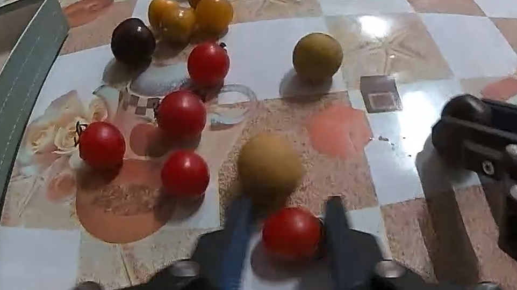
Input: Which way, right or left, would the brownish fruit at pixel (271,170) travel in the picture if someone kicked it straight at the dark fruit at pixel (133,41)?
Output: Left
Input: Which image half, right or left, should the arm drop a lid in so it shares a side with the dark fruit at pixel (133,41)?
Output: Left
